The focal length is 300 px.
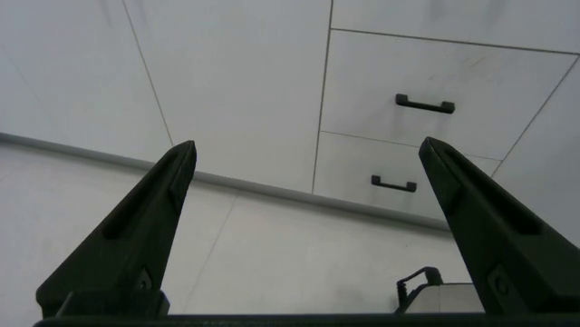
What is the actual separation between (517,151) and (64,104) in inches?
41.94

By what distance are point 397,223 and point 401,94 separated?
435 millimetres

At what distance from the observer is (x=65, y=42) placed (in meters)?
0.65

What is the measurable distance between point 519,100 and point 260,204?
64.9cm

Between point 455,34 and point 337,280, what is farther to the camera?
point 337,280

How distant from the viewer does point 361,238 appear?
0.81 m

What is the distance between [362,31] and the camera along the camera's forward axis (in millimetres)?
491

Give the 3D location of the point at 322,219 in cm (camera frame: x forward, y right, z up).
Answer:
(85.1, 9.5, -14.0)

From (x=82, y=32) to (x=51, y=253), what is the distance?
559 mm

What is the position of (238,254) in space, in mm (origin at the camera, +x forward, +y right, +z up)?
(775, -131, -220)

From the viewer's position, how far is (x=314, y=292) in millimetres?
715

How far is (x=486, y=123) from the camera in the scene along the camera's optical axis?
54.8 cm

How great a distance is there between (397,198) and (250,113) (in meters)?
0.41

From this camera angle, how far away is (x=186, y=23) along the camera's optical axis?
1.807 feet

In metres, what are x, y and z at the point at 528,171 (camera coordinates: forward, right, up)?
(0.597, 0.487, -0.001)

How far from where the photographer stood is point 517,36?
445mm

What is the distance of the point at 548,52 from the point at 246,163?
0.62 m

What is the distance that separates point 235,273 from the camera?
2.432 ft

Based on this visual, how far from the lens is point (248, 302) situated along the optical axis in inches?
27.42

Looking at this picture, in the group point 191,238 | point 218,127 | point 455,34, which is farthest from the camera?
point 191,238

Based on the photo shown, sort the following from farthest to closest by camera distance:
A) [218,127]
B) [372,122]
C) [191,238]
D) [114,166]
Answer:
[114,166] → [191,238] → [218,127] → [372,122]

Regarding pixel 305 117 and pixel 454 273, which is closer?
pixel 305 117

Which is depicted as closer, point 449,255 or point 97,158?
point 449,255
